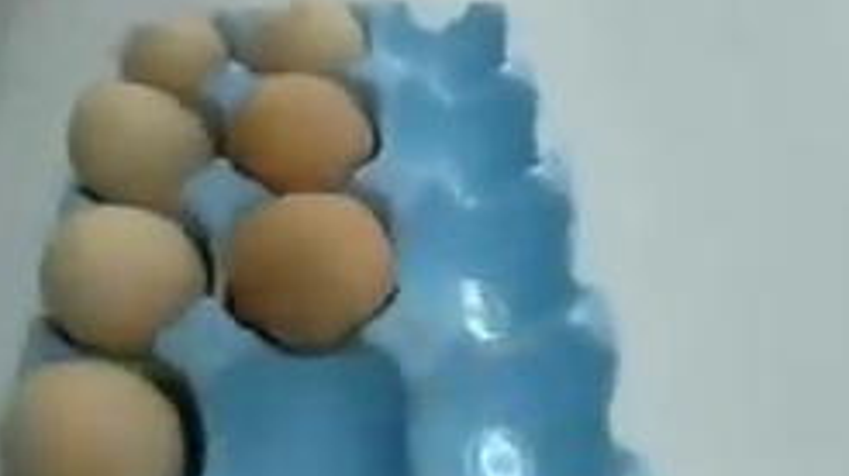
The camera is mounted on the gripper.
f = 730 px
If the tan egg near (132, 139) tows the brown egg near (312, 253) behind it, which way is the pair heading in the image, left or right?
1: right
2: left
2
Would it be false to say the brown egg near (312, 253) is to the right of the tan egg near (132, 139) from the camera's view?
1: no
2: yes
1
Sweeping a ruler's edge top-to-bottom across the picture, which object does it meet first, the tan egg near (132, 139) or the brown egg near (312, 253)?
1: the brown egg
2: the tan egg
2
